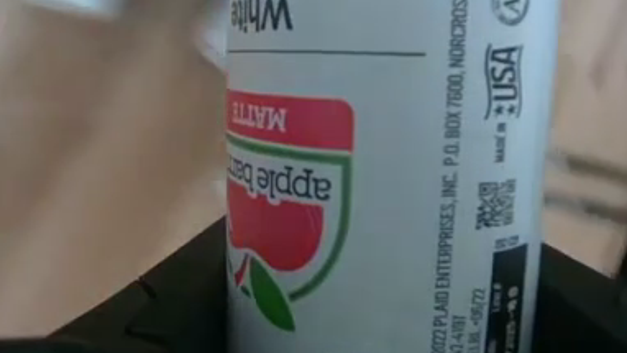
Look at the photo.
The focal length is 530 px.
As for pixel (583, 232) and pixel (123, 325), the farther away is pixel (583, 232).
Between pixel (91, 210) and pixel (242, 230), the object deeper in the scene is pixel (91, 210).
As far as I can tell, pixel (296, 68) is 6 centimeters from the camera.
Measured from the camera, pixel (447, 114) is 6 centimeters away.
The distance from the camera to pixel (324, 232) is 6 centimeters.
The direct distance between pixel (296, 68) and pixel (447, 114) works out to 2 centimeters.
Pixel (123, 325) lies at a distance from pixel (583, 232) of about 36 centimeters.
The distance separating pixel (91, 210) and pixel (324, 232) is roughly 15 centimeters.
